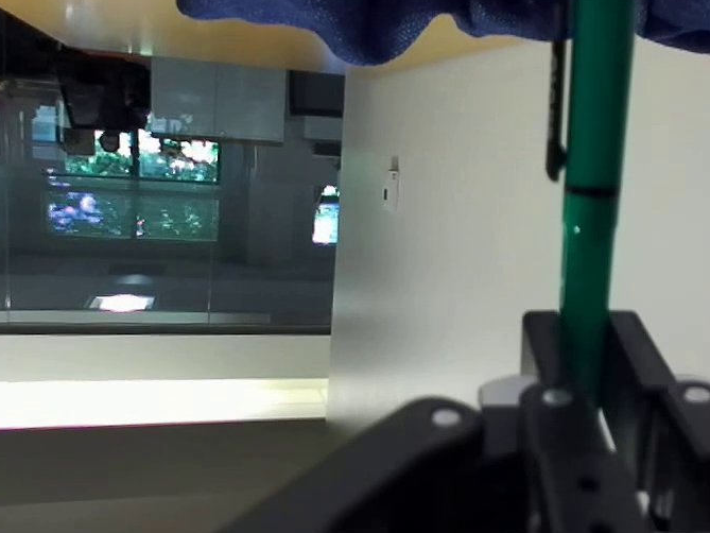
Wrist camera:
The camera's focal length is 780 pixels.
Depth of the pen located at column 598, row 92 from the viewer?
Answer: 0.13 meters
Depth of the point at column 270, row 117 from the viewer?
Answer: 4.65 meters
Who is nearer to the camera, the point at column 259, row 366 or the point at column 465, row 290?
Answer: the point at column 465, row 290
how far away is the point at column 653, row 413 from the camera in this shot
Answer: 0.13 meters
